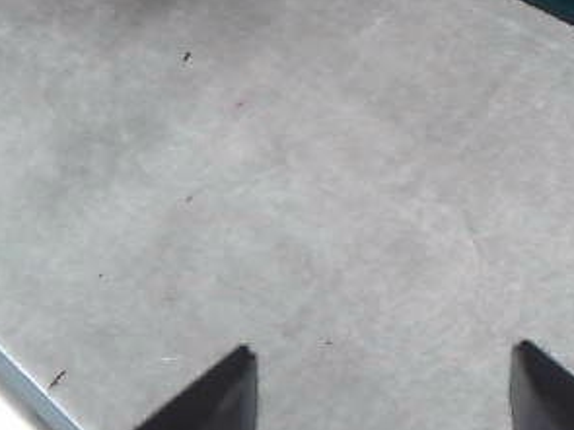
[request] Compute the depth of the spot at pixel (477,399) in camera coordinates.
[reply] 31.5 cm or so.
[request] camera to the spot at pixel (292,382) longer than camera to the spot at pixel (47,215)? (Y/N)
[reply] N
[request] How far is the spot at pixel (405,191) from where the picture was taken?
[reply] It's about 35.8 cm away.
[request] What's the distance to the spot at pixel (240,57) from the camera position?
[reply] 41.6 cm from the camera.
